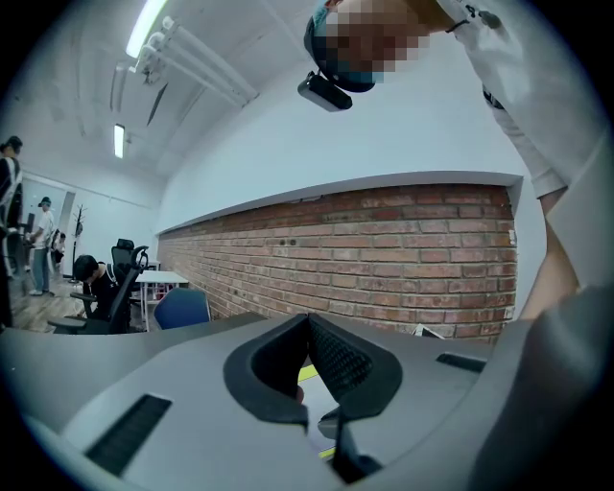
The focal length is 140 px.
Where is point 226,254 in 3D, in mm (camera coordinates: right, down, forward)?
(-624, 83, 1043)

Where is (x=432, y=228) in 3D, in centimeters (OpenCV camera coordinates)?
(49.5, -6.0, 46.8)

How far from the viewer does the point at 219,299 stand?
1022 mm

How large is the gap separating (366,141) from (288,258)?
0.665m

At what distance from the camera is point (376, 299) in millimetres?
527

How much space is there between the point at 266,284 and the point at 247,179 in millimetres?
655

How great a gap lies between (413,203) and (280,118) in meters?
1.000

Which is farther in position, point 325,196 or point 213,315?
point 213,315

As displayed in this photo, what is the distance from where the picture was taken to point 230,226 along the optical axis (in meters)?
1.073

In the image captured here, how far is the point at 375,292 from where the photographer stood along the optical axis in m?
0.534

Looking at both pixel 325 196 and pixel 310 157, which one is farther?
pixel 325 196

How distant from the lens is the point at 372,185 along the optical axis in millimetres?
544

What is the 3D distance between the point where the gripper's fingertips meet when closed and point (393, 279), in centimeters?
52.7

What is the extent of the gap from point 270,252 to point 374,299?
1.953ft

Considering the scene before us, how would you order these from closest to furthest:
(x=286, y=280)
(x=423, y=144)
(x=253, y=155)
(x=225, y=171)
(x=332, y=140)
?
(x=423, y=144) < (x=332, y=140) < (x=286, y=280) < (x=253, y=155) < (x=225, y=171)

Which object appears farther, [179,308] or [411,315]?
[179,308]

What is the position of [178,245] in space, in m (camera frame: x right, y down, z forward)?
(-1.918, 0.017, 1.757)

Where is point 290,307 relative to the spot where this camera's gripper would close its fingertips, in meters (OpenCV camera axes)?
(-0.095, 0.272, 0.594)

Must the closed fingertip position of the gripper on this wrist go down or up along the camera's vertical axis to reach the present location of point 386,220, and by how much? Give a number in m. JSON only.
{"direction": "up", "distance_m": 0.154}

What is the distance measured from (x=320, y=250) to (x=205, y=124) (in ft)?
9.144

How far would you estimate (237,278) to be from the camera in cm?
93.8

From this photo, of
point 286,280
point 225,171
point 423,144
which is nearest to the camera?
point 423,144

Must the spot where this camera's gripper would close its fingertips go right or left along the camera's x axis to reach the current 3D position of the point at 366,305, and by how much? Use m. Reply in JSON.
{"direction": "right", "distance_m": 0.236}

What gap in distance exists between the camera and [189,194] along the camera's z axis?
1.445 meters

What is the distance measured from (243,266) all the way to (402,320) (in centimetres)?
93.5

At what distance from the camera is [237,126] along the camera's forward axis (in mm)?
1155

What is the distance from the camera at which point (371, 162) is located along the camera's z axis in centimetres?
48.8
